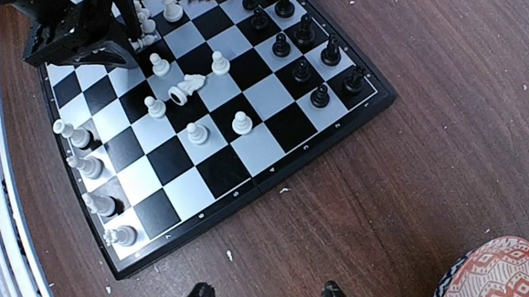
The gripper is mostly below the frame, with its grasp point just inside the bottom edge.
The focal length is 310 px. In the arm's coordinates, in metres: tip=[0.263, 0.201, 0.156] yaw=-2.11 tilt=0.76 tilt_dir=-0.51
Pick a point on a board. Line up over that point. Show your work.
Board: pixel (174, 187)
Going straight down, the gripper lands at: (271, 262)
Offset right in the picture ≈ -0.075 m
Offset up in the picture ≈ 0.059 m
Picture right, in the arm's axes = (cos(yaw), sin(yaw)) = (cos(-2.11), sin(-2.11)) = (-0.513, -0.858)
Picture up, in the arm's axes = (-sin(yaw), cos(yaw)) = (0.858, -0.513)
Move = offset right · picture right + offset up · picture up = -0.075 · (-0.513, -0.858) + 0.059 · (0.858, -0.513) = (0.089, 0.034) m
Goal = tip + move = (0.263, 0.201) + (0.089, 0.034) = (0.352, 0.235) m
Distance to move = √(0.089² + 0.034²) = 0.095 m
Lined up before the move (within 0.02 m)? 0.095 ≥ 0.02, so no
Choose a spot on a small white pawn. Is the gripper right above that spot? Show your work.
Small white pawn: pixel (161, 66)
Going straight down, the gripper lands at: (271, 262)
Offset right in the picture ≈ -0.092 m
Offset up in the picture ≈ 0.163 m
Picture right, in the arm's axes = (cos(yaw), sin(yaw)) = (cos(-2.11), sin(-2.11)) = (-0.513, -0.858)
Picture up, in the arm's axes = (-sin(yaw), cos(yaw)) = (0.858, -0.513)
Move = offset right · picture right + offset up · picture up = -0.092 · (-0.513, -0.858) + 0.163 · (0.858, -0.513) = (0.187, -0.005) m
Goal = tip + move = (0.263, 0.201) + (0.187, -0.005) = (0.450, 0.196) m
Distance to move = √(0.187² + (-0.005)²) = 0.187 m
Lined up (within 0.02 m)? 0.187 ≥ 0.02, so no
